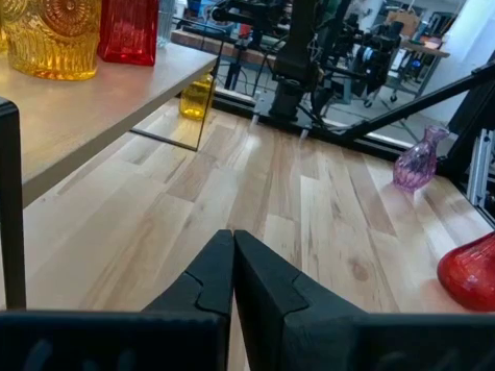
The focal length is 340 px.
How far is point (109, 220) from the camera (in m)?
0.35
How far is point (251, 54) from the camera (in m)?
1.77
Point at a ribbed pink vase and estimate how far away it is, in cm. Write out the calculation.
Location: (415, 167)
Opposite edges: (410, 148), (434, 169)
Span in the image = √((434 − 410)² + (169 − 148)²) = 32 px
True span ≈ 5.2 cm
Depth = focal length × true span / span in the image = 340 × 5.2 / 32 = 55.2 cm
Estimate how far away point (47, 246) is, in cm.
29.9
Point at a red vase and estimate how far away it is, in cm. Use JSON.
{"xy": [479, 268], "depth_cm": 33.9}
